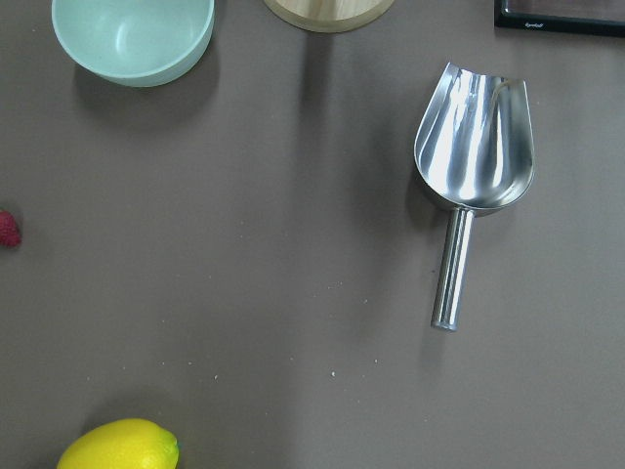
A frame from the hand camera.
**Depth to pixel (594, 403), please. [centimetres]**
It's 36.8 centimetres away.

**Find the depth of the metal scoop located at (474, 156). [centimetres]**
That's 37.9 centimetres.

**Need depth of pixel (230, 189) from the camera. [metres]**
Roughly 0.401 metres from the viewpoint.

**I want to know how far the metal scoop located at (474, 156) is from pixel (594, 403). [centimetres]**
I get 22.4 centimetres.

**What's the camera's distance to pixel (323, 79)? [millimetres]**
416 millimetres from the camera.

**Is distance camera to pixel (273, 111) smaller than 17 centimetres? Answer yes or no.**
no

